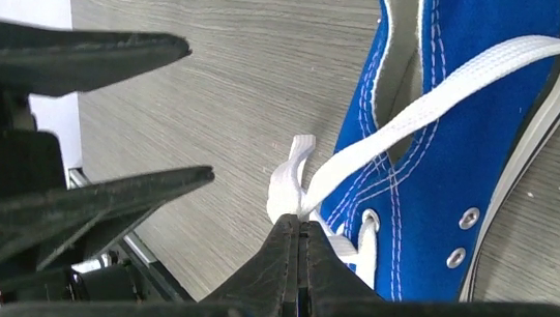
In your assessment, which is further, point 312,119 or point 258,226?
point 258,226

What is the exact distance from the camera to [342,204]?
0.565 feet

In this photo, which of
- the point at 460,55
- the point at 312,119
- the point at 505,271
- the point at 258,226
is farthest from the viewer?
the point at 258,226

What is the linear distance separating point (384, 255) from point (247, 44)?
19.7 cm

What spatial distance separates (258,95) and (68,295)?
1.122 feet

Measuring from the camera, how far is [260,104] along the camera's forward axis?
30.8 centimetres

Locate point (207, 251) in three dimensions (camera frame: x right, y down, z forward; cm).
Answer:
(-6.5, 8.4, 40.6)

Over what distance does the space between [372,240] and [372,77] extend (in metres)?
0.059

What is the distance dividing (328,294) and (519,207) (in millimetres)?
128

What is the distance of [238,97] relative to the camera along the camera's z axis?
32.9 cm

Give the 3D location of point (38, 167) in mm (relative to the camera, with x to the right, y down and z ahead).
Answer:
(-101, 4, 194)

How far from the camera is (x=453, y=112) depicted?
0.127m

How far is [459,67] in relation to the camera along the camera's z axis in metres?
0.120

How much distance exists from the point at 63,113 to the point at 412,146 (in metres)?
0.714

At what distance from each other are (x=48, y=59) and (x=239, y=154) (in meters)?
0.190

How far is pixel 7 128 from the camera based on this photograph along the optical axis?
187 millimetres

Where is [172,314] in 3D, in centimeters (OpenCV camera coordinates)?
(-0.8, 1.2, 3.4)

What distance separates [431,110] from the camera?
118mm

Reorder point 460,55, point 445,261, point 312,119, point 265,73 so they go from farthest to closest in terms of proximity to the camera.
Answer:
1. point 265,73
2. point 312,119
3. point 445,261
4. point 460,55

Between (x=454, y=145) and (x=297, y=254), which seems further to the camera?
(x=454, y=145)

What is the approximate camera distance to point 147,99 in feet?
1.524

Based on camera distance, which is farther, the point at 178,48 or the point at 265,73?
the point at 265,73

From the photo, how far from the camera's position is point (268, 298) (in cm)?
8.0
